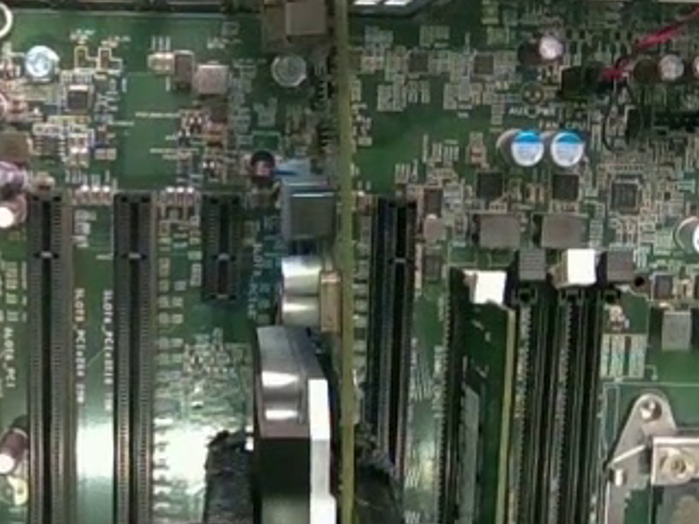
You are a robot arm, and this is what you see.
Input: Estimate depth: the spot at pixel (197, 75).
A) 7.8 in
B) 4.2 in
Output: A)
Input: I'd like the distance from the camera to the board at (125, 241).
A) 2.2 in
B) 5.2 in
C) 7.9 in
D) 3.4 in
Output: C)
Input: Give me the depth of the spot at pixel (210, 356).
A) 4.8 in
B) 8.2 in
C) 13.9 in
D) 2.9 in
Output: B)
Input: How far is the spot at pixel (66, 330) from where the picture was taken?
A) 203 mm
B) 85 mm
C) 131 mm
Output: A)
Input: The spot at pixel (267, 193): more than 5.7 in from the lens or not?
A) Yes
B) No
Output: A)
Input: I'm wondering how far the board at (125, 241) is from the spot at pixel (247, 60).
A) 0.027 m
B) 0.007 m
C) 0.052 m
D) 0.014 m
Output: C)
